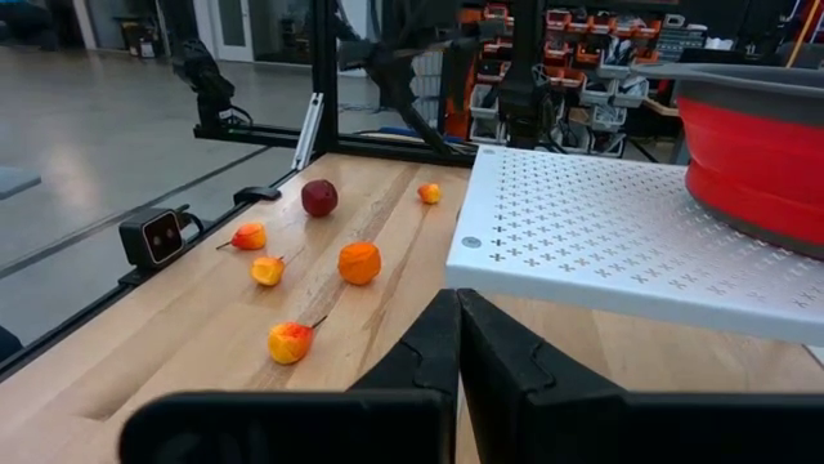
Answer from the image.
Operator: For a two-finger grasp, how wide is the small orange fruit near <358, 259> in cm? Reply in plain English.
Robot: Edge to edge, the small orange fruit near <358, 259> spans 3.9 centimeters.
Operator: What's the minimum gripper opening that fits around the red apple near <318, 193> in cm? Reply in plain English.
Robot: The physical width of the red apple near <318, 193> comes out to 4.2 centimeters.
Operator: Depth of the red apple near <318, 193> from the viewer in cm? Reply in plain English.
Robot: Judging by eye, the red apple near <318, 193> is 53.0 centimeters from the camera.
